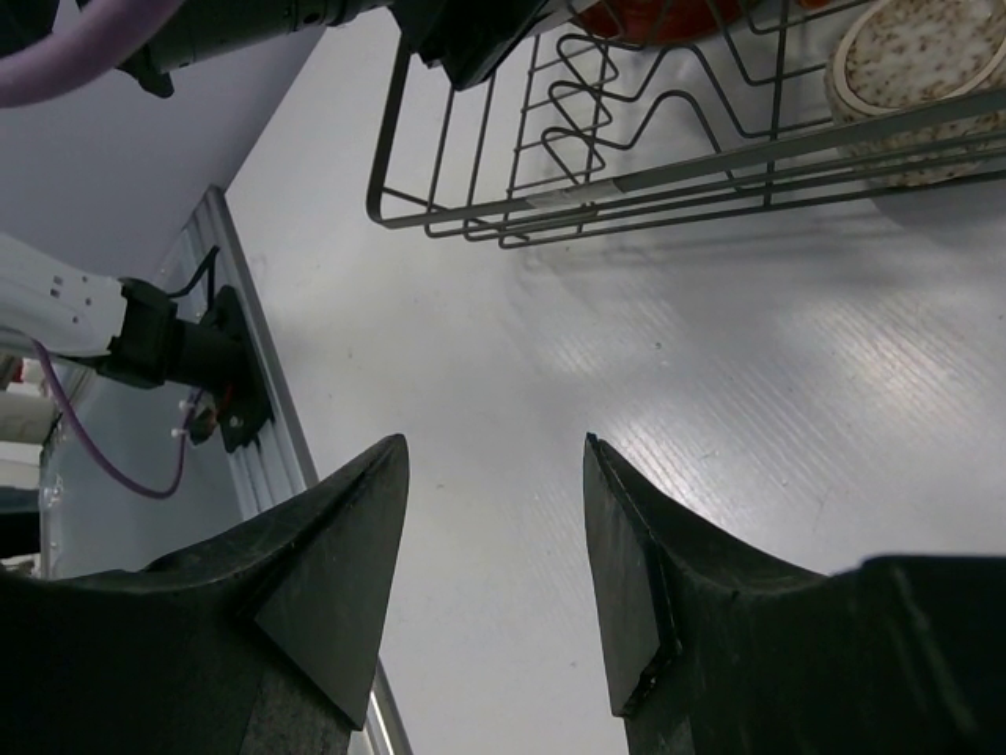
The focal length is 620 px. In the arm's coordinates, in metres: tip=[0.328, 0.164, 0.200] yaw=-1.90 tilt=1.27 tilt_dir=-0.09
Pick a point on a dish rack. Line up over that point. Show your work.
Dish rack: at (634, 137)
Going straight down, the gripper lands at: (756, 512)
Error right in the image ≈ -0.045 m
Error up in the image ≈ 0.229 m
Image right, in the arm's axes = (cos(yaw), sin(yaw)) = (cos(-1.90), sin(-1.90)) = (-0.323, -0.946)
Image up, in the arm's axes = (-sin(yaw), cos(yaw)) = (0.946, -0.323)
Move = error right × image right + error up × image up = -0.045 × (-0.323, -0.946) + 0.229 × (0.946, -0.323) = (0.231, -0.031) m
New position = tip + move = (0.328, 0.164) + (0.231, -0.031) = (0.559, 0.133) m
Length of the move = √(0.231² + (-0.031)²) = 0.233 m
Lined up already (within 0.02 m)? 0.233 ≥ 0.02, so no
